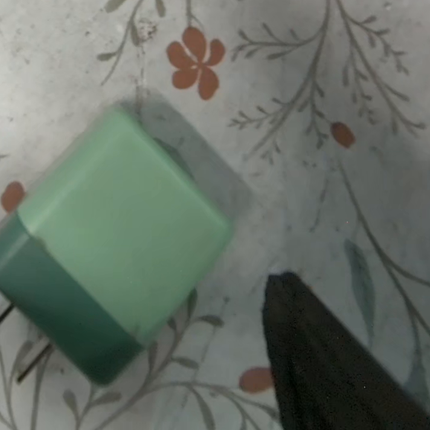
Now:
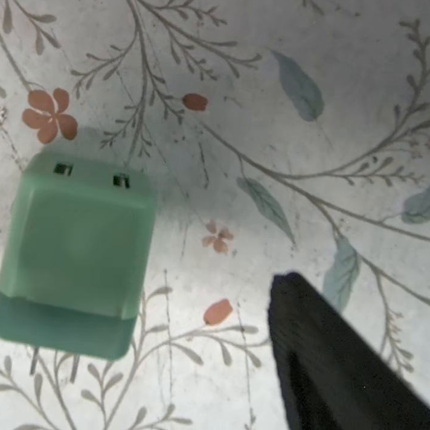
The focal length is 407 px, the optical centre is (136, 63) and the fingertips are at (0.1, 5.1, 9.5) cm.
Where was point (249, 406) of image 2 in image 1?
out of view
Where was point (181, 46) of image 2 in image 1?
[355, 71]
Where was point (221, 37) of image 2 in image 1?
[397, 84]
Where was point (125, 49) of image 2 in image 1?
[302, 41]
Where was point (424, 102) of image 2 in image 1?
out of view
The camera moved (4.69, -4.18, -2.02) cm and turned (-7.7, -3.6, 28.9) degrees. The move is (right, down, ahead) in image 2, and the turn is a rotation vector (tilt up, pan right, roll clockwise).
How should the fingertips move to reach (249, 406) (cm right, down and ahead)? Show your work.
Same point in image 1: out of view, so can't triangulate
Depth by eye ≈ 14.7 cm
Right of the camera ≈ 4.1 cm
Down from the camera ≈ 11.6 cm
From the fingertips = (right, down, depth) - fingertips = (4.1, 11.6, 14.7) - (0.1, 5.1, 9.5) = (4.0, 6.5, 5.2) cm
Between the fingers? no
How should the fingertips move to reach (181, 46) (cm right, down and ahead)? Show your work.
Same point in image 1: (355, 71)
Lens distortion: small
Without the rotation = (355, 71) rotated by (7.7, 3.6, -28.9) degrees = (355, -103)
Shift in x = 355 - 181 = 174 px
Pixels from centre = 355 - 136 = 219 px
Depth = (focal length × move right - pixels from centre × move ahead) / shift = (407 × 4.69 - 219 × (-2.02)) / 174 = (1908.83 - (-442.38)) / 174 = 2351.21 / 174 = 13.5 cm
Right of the camera = (x - centre x) × depth / focal length = (181 - 136) × 13.5 / 407 = 1.5 cm
Down from the camera = (y - centre y) × depth / focal length = (46 - 63) × 13.5 / 407 = -0.6 cm
From the fingertips = (right, down, depth) - fingertips = (1.5, -0.6, 13.5) - (0.1, 5.1, 9.5) = (1.4, -5.7, 4.0) cm
Between the fingers? no
